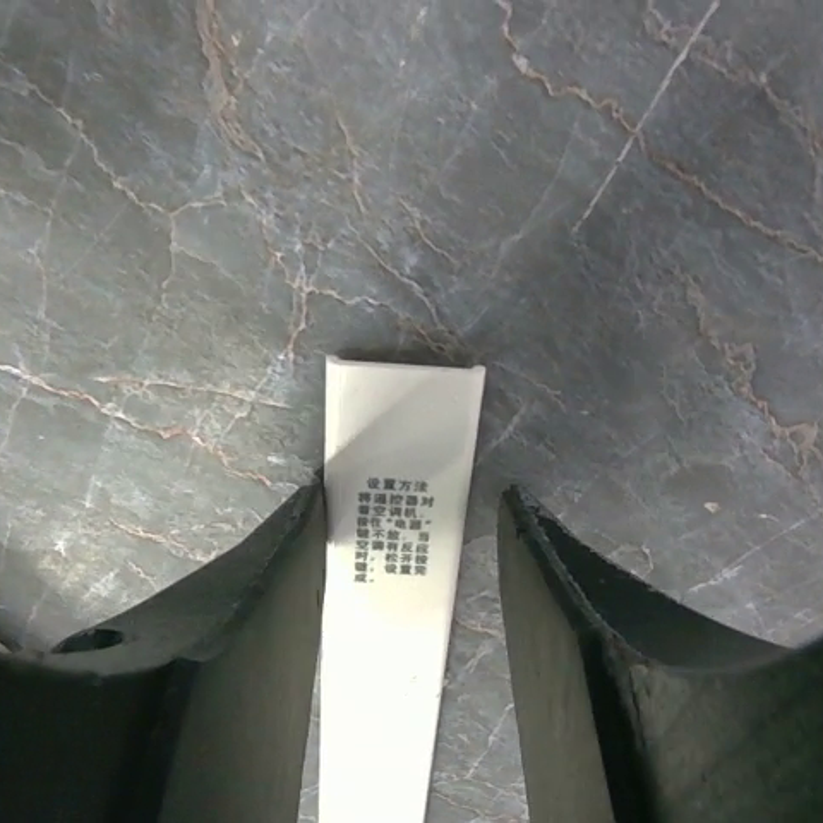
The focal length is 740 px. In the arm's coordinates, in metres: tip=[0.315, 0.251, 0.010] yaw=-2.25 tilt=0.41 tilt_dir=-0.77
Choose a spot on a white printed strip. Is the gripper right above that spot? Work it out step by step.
White printed strip: at (400, 436)
Going straight down, the gripper lands at: (411, 497)
Gap right in the picture ≈ -0.002 m
Gap up in the picture ≈ 0.015 m
Picture right, in the arm's axes = (cos(yaw), sin(yaw)) = (cos(-2.25), sin(-2.25)) = (-0.628, -0.778)
Picture up, in the arm's axes = (-sin(yaw), cos(yaw)) = (0.778, -0.628)
Move = gap right · picture right + gap up · picture up = -0.002 · (-0.628, -0.778) + 0.015 · (0.778, -0.628) = (0.013, -0.008) m
Goal = tip + move = (0.315, 0.251) + (0.013, -0.008) = (0.328, 0.243) m
Length of the move = √(0.013² + (-0.008)²) = 0.015 m
Lined up (within 0.02 m)? 0.015 < 0.02, so yes
